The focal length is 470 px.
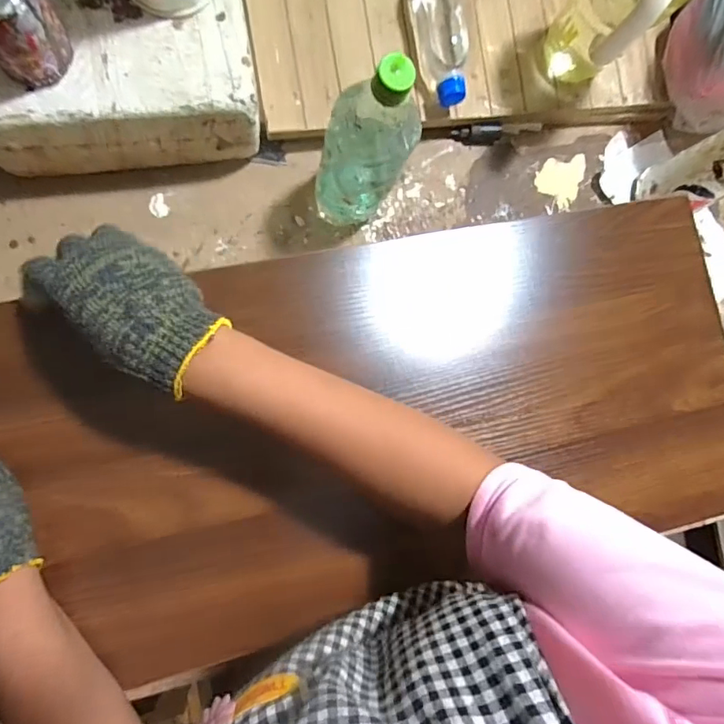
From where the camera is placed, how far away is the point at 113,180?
51.4 cm

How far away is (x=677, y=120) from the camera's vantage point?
66.2 centimetres

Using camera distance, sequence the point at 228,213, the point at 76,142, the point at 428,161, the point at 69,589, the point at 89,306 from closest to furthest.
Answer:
the point at 89,306 < the point at 69,589 < the point at 76,142 < the point at 228,213 < the point at 428,161

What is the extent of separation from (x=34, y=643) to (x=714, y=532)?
169.1 cm

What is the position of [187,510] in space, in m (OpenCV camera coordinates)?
(-0.146, 0.125, 0.374)

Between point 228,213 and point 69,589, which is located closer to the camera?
point 69,589

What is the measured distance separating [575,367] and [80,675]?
481 millimetres

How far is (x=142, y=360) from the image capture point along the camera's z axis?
0.940 ft

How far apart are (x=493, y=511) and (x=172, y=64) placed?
0.471m

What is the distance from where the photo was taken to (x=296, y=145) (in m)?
0.557

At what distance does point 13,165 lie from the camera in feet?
1.478

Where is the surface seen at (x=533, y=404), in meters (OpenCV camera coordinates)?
(0.159, 0.042, 0.442)

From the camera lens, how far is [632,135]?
2.166ft

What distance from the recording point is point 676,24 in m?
0.629

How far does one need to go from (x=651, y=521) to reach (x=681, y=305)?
0.735 ft

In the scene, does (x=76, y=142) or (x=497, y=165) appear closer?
(x=76, y=142)

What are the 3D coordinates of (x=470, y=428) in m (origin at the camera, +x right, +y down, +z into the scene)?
(0.097, 0.062, 0.424)

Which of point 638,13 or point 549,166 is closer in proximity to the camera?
point 638,13

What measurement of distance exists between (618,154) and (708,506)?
0.459 metres

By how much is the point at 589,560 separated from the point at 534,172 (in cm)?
52.8

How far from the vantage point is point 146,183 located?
0.522 meters

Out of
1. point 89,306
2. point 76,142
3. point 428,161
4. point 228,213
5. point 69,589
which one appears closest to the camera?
point 89,306

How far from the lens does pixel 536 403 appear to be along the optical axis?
44.3 cm
